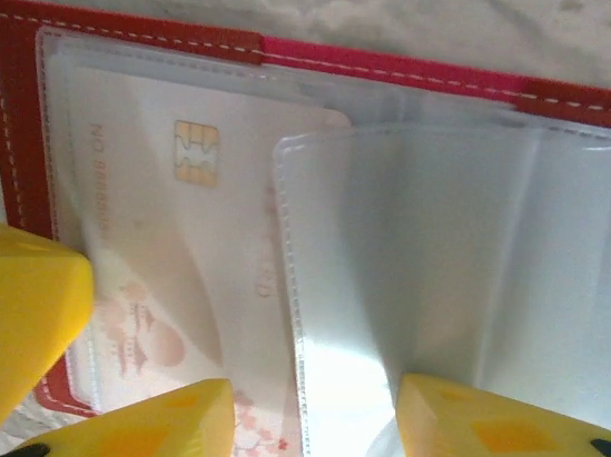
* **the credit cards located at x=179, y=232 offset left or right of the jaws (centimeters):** left 2.9
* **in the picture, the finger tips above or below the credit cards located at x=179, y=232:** below
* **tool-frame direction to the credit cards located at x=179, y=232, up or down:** up
